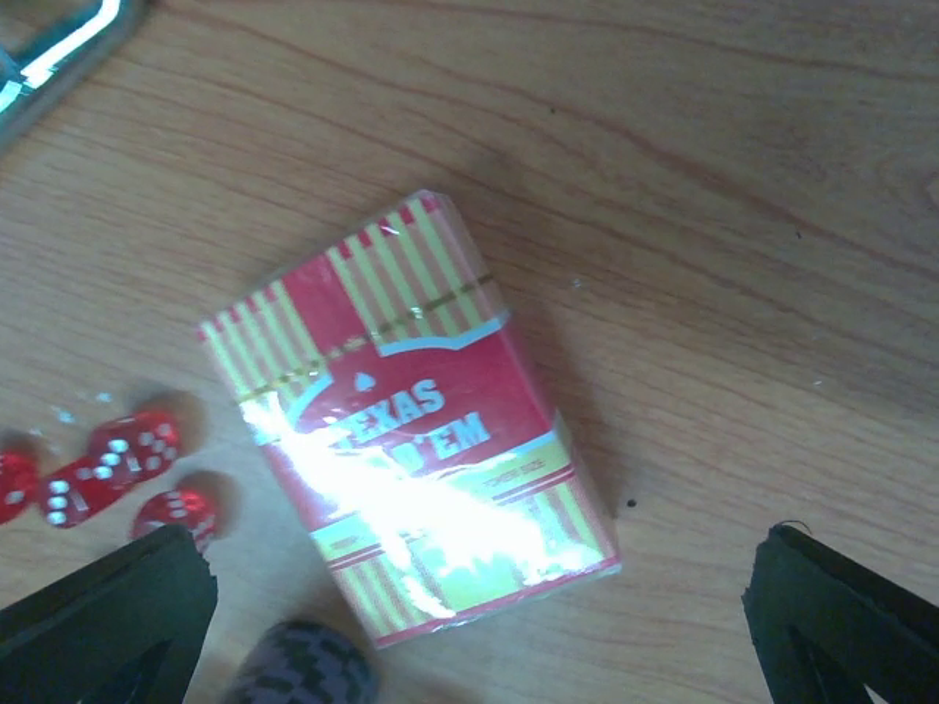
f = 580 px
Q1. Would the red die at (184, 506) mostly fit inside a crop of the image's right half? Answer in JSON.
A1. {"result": "no"}

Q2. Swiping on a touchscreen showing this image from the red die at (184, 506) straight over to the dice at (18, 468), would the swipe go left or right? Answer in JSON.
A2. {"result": "left"}

